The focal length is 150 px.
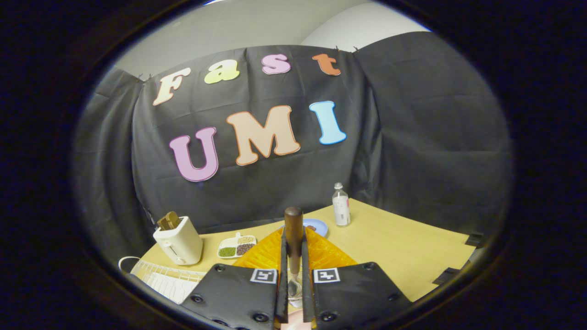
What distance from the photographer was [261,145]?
2.523ft

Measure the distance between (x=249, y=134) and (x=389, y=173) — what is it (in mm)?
951

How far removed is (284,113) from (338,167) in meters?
0.486

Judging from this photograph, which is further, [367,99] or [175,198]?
[367,99]

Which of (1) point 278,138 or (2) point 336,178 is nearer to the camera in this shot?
(1) point 278,138

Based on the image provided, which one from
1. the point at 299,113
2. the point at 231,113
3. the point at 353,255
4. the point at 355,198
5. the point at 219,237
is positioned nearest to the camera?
the point at 353,255

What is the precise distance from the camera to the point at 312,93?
0.803 metres

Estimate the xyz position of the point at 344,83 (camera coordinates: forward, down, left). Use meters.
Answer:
(0.850, -0.711, -0.340)

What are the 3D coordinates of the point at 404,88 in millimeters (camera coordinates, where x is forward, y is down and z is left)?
(630, -617, -705)

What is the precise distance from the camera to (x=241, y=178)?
2.497ft

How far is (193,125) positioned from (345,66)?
1.143m

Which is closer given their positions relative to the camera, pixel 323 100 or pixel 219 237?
pixel 219 237

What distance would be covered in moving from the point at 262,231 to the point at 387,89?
1266mm

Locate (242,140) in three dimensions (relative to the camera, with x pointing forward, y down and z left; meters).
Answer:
(0.735, -0.187, 0.281)

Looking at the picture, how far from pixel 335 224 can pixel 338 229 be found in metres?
0.049

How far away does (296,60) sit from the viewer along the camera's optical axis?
0.739 metres

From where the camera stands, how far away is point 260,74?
0.699 meters

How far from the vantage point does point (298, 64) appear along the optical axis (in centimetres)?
74.7

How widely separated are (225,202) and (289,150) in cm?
48.4

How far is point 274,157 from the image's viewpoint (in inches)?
31.38

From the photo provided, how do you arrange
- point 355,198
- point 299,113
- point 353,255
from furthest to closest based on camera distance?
point 355,198 → point 299,113 → point 353,255

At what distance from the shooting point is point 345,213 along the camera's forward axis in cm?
53.8

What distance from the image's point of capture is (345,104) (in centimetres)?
86.9
